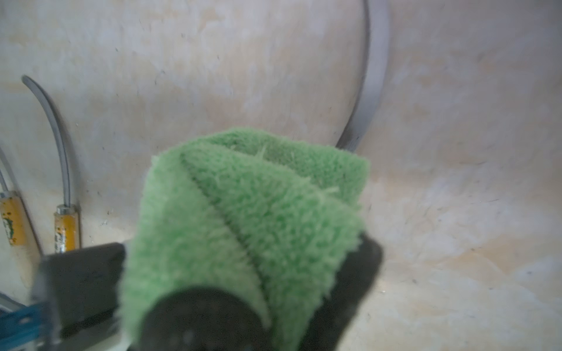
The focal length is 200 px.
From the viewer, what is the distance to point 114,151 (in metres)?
0.233

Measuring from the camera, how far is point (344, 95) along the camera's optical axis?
154mm

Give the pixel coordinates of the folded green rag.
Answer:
(243, 212)

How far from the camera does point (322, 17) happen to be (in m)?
0.149

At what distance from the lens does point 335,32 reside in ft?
0.487

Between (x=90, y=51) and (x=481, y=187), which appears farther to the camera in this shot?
(x=90, y=51)

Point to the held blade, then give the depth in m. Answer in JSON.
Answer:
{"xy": [369, 91], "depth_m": 0.149}

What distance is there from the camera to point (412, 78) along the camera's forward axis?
140 millimetres

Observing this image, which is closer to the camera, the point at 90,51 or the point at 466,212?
the point at 466,212

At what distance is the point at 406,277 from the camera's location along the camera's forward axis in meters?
0.165

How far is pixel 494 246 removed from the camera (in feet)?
0.472

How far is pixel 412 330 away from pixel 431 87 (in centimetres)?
18.6

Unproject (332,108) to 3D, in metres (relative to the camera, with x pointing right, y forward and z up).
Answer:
(0.044, 0.158, 0.058)

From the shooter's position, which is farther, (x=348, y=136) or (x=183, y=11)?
(x=183, y=11)

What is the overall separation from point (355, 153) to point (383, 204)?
1.77 inches

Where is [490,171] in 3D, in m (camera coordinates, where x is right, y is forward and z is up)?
(0.148, 0.137, 0.010)

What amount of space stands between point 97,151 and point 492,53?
0.376m

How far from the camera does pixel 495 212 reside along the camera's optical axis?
0.140 m

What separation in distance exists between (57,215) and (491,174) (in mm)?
457
